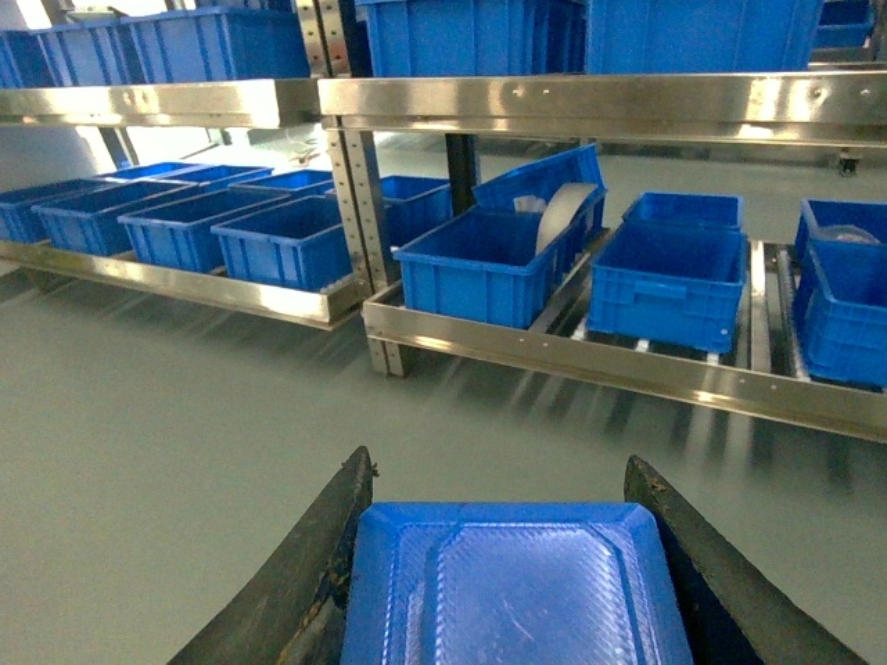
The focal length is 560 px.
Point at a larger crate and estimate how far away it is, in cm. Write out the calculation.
Position in the image: (635, 35)
Edges: (588, 36), (812, 36)
Apparent size = 812 - 588 = 224 px
Actual size ≈ 32.4 cm
Depth = focal length · actual size / apparent size = 560 · 32.4 / 224 = 81.0 cm
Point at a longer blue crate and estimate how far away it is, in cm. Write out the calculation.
Position in the image: (460, 582)
Edges: (351, 583), (671, 583)
Apparent size = 671 - 351 = 320 px
Actual size ≈ 3.8 cm
Depth = focal length · actual size / apparent size = 560 · 3.8 / 320 = 6.7 cm
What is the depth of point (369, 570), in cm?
6.7
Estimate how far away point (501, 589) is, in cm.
6.7
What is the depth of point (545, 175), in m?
1.67
